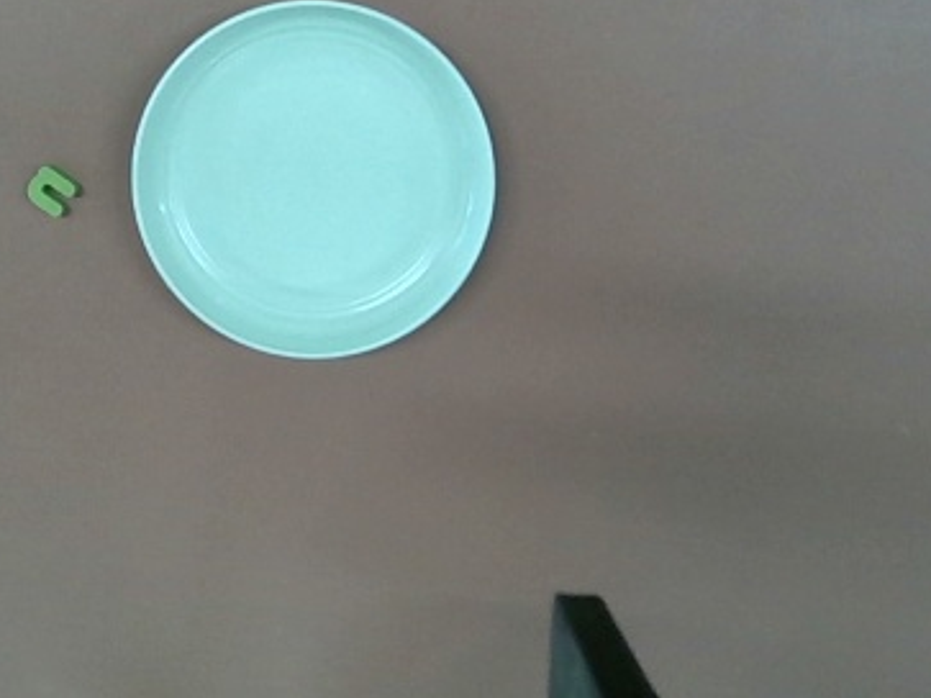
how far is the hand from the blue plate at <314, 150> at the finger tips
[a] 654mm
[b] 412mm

b

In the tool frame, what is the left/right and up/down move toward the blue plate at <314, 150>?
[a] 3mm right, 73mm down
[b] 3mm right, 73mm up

b

